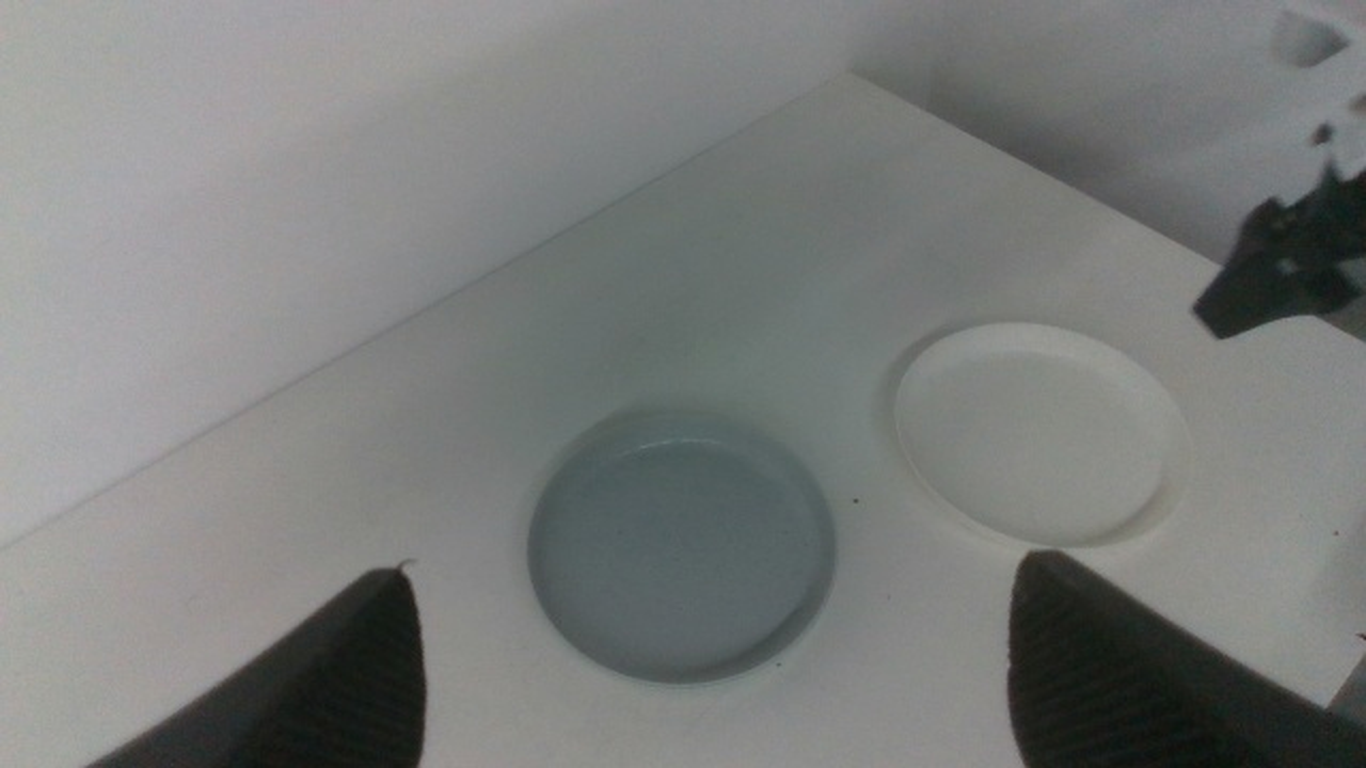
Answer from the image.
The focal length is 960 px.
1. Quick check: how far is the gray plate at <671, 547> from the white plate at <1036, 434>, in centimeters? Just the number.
25.1
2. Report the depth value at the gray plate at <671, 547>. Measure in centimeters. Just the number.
59.4
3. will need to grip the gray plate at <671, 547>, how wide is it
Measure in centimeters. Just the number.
18.6
